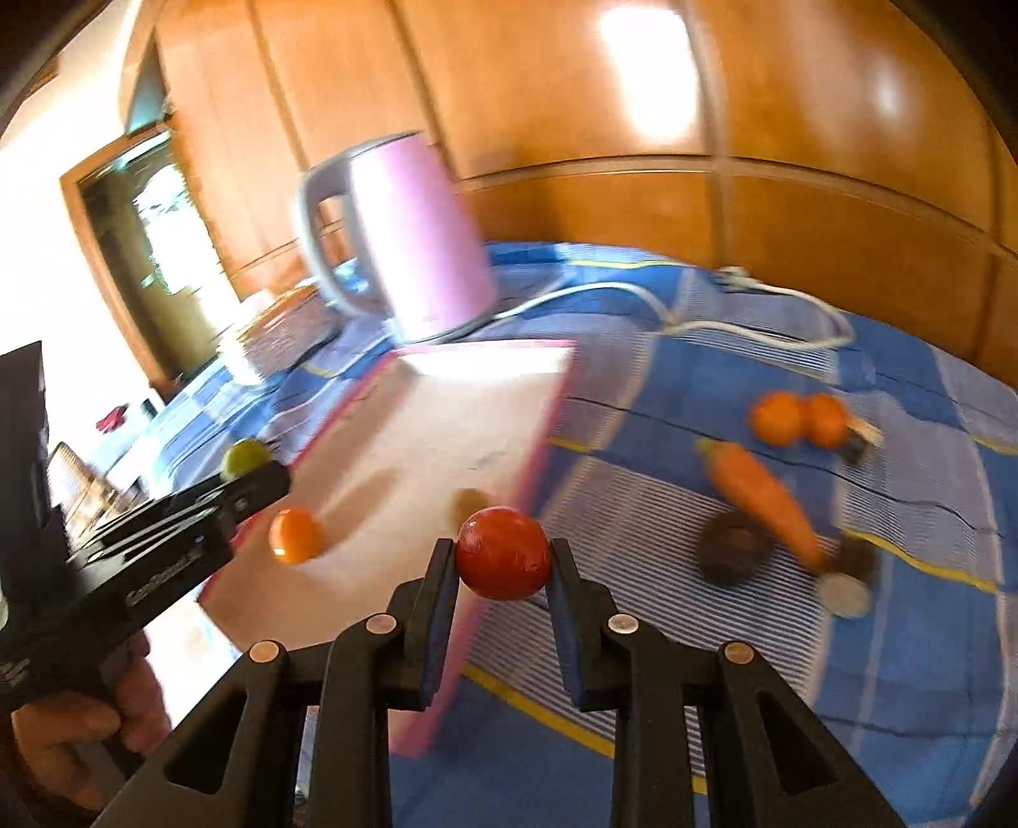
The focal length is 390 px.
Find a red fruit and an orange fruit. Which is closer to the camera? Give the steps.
Red fruit: pixel (504, 552), depth ≈ 10.5 cm
Orange fruit: pixel (294, 535), depth ≈ 22.1 cm
Compare the depths: 10.5 < 22.1
Closer to the camera: red fruit
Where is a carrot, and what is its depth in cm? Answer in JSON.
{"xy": [760, 496], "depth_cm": 17.4}
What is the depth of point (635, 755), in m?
0.042
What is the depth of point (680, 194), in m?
0.348
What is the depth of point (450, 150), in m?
0.452
